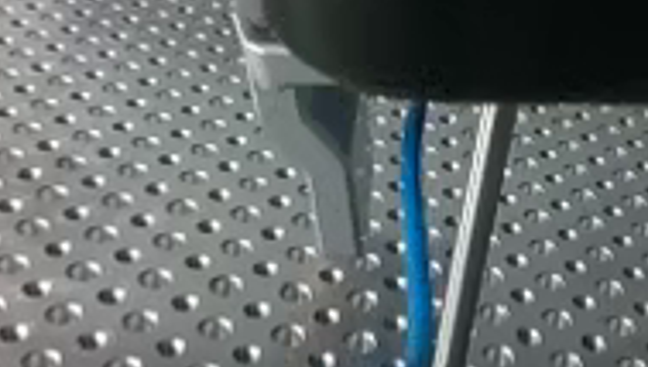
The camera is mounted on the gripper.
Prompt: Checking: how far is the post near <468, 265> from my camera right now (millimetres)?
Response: about 230 millimetres

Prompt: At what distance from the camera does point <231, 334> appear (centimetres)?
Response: about 29.5 centimetres

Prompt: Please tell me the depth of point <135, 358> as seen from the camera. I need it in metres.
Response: about 0.284 metres

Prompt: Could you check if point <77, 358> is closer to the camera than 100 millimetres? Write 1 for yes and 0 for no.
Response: 0

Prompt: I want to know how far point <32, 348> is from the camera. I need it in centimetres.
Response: about 28.5 centimetres

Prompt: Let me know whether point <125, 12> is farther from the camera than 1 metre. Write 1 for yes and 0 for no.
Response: 0

